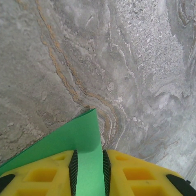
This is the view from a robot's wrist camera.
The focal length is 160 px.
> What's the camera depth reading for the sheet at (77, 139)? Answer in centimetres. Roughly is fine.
9 centimetres
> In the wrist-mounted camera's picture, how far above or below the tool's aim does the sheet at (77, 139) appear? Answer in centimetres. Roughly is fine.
up: 1 centimetre
